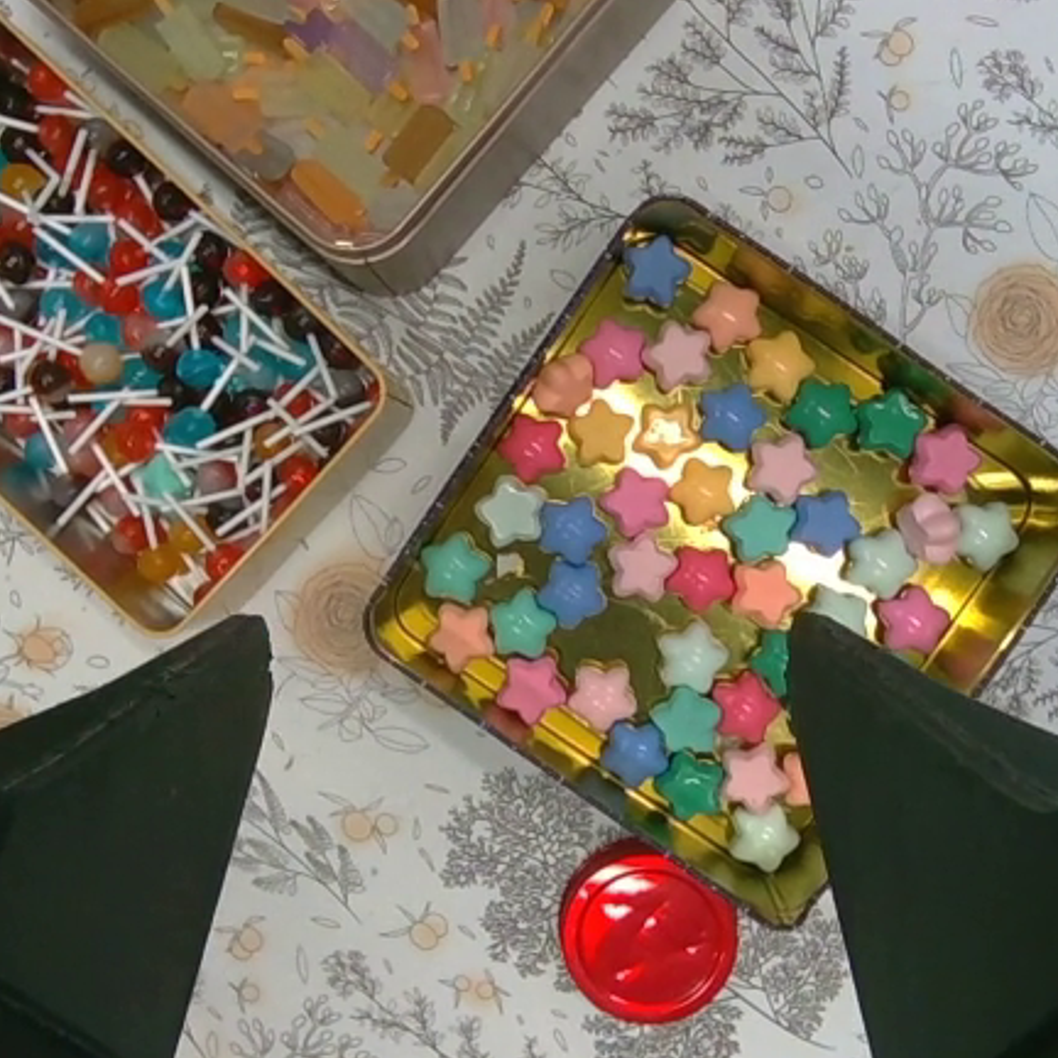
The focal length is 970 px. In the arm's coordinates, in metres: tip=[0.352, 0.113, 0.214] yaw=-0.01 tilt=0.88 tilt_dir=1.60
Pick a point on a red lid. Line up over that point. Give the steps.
Red lid: at (647, 936)
Going straight down, the gripper lands at: (559, 574)
Error right in the image ≈ 0.031 m
Error up in the image ≈ -0.128 m
Image right, in the arm's axes = (cos(yaw), sin(yaw)) = (cos(-0.01), sin(-0.01)) = (1.000, -0.010)
Image up, in the arm's axes = (-sin(yaw), cos(yaw)) = (0.010, 1.000)
Move = error right × image right + error up × image up = 0.031 × (1.000, -0.010) + (-0.128) × (0.010, 1.000) = (0.030, -0.128) m
New position = tip + move = (0.352, 0.113) + (0.030, -0.128) = (0.382, -0.015) m
Length of the move = √(0.030² + (-0.128)²) = 0.131 m
Already lined up (within 0.02 m)? 0.131 ≥ 0.02, so no
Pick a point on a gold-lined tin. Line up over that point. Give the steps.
Gold-lined tin: at (1051, 495)
Going straight down, the gripper lands at: (559, 574)
Error right in the image ≈ 0.159 m
Error up in the image ≈ 0.028 m
Image right, in the arm's axes = (cos(yaw), sin(yaw)) = (cos(-0.01), sin(-0.01)) = (1.000, -0.010)
Image up, in the arm's axes = (-sin(yaw), cos(yaw)) = (0.010, 1.000)
Move = error right × image right + error up × image up = 0.159 × (1.000, -0.010) + 0.028 × (0.010, 1.000) = (0.159, 0.026) m
New position = tip + move = (0.352, 0.113) + (0.159, 0.026) = (0.511, 0.139) m
Length of the move = √(0.159² + 0.026²) = 0.161 m
Already lined up (within 0.02 m)? 0.161 ≥ 0.02, so no
